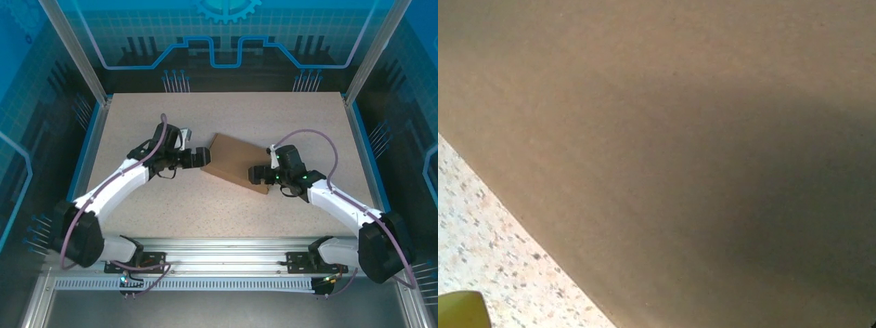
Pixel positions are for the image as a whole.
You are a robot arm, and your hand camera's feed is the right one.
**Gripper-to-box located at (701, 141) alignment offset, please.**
0.002 m right; 0.009 m up

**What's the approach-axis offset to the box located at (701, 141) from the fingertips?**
around 0.073 m

